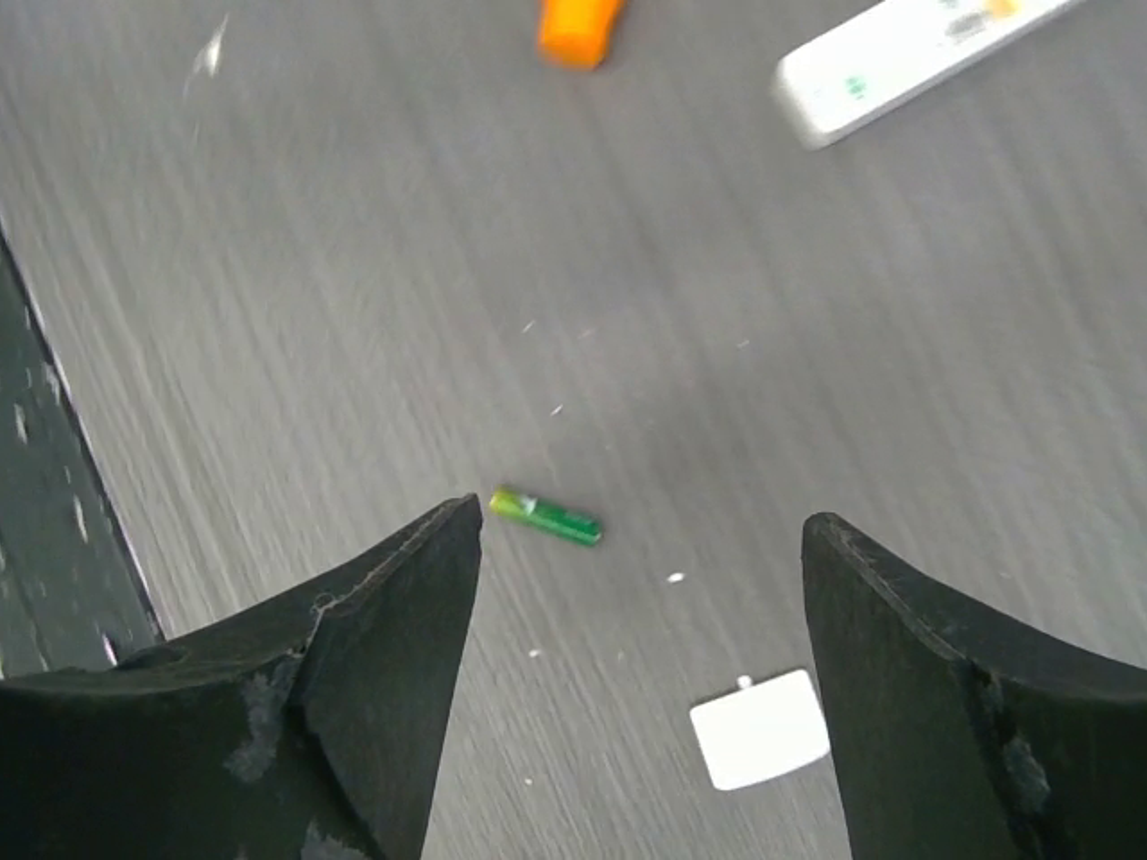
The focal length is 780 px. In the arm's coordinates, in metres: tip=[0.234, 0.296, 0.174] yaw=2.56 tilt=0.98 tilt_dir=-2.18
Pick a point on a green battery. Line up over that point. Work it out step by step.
Green battery: pixel (545, 518)
Spot straight below the gripper: (624, 513)
Error right in the picture ≈ -0.030 m
Error up in the picture ≈ -0.002 m
Picture right, in the arm's axes = (cos(yaw), sin(yaw)) = (cos(2.56), sin(2.56)) = (-0.836, 0.549)
Picture up, in the arm's axes = (-sin(yaw), cos(yaw)) = (-0.549, -0.836)
Move = error right * picture right + error up * picture up = -0.030 * (-0.836, 0.549) + (-0.002) * (-0.549, -0.836) = (0.026, -0.015) m
New position = tip + move = (0.234, 0.296) + (0.026, -0.015) = (0.260, 0.281) m
Distance to move = sqrt(0.026^2 + (-0.015)^2) = 0.030 m
Lined up already (within 0.02 m)? 0.030 >= 0.02, so no
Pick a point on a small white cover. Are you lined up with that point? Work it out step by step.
Small white cover: pixel (760, 730)
Spot straight below the gripper: (624, 513)
Error right in the picture ≈ 0.055 m
Error up in the picture ≈ -0.084 m
Picture right, in the arm's axes = (cos(yaw), sin(yaw)) = (cos(2.56), sin(2.56)) = (-0.836, 0.549)
Picture up, in the arm's axes = (-sin(yaw), cos(yaw)) = (-0.549, -0.836)
Move = error right * picture right + error up * picture up = 0.055 * (-0.836, 0.549) + (-0.084) * (-0.549, -0.836) = (0.000, 0.100) m
New position = tip + move = (0.234, 0.296) + (0.000, 0.100) = (0.234, 0.396) m
Distance to move = sqrt(0.000^2 + 0.100^2) = 0.100 m
Lined up (within 0.02 m)? 0.100 >= 0.02, so no
